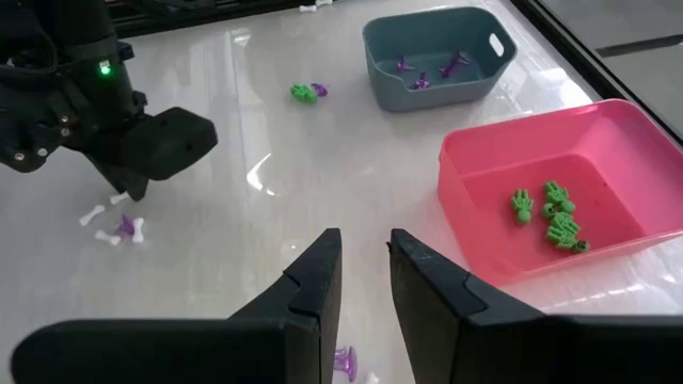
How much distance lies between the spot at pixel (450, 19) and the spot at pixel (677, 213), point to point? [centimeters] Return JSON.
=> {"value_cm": 29.0}
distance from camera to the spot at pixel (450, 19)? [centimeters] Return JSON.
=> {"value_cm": 40.3}
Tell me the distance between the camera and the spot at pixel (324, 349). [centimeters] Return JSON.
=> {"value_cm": 6.9}
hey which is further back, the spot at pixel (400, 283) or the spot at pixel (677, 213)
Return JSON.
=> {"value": "spot at pixel (677, 213)"}
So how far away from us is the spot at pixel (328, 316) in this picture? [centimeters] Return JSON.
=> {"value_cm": 6.9}
